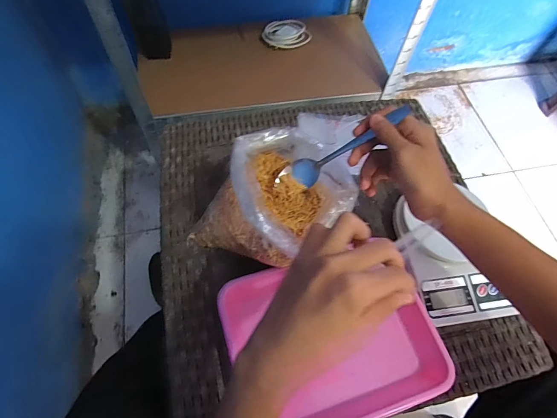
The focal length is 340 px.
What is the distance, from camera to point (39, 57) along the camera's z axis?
0.813 m

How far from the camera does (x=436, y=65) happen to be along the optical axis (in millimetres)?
1216

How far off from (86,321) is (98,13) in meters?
0.650

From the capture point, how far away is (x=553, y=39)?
46.30 inches

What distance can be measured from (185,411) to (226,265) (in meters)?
0.163

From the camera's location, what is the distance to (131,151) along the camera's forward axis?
103.3cm

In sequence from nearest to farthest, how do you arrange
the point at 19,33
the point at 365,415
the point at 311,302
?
the point at 311,302, the point at 365,415, the point at 19,33

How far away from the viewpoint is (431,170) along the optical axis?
12.05 inches

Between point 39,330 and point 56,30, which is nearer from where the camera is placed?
point 39,330

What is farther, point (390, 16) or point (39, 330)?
point (390, 16)

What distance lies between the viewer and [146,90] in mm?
794

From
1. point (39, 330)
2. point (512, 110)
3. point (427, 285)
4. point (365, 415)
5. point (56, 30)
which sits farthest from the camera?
point (512, 110)

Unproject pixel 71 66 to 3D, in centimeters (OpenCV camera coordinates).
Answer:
(-58.4, -40.3, 95.0)

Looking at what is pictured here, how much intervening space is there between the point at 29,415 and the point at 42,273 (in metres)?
0.248

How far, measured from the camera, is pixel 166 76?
0.816 m

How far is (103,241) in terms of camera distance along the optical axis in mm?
887

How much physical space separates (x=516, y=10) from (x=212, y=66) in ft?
3.235

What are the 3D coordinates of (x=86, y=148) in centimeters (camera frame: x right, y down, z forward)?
(-57.2, -18.1, 100.1)

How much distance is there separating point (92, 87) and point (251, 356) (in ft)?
3.562

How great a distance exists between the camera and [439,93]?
3.900 feet

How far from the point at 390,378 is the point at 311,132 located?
354 mm

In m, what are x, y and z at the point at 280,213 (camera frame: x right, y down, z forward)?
(0.003, 0.006, 0.420)

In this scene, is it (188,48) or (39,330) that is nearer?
(39,330)
